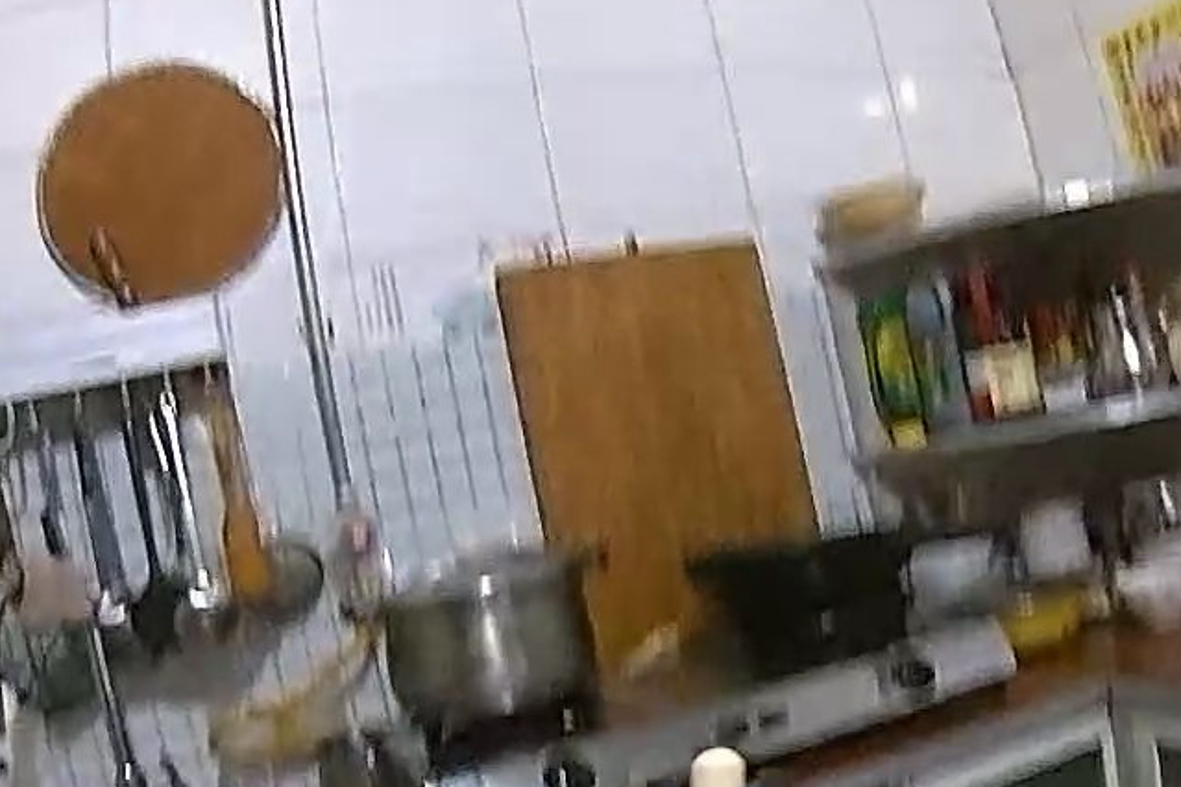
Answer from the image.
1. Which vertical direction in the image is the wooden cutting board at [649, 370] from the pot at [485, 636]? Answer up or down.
Up.
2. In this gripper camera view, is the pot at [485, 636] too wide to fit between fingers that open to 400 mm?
No.
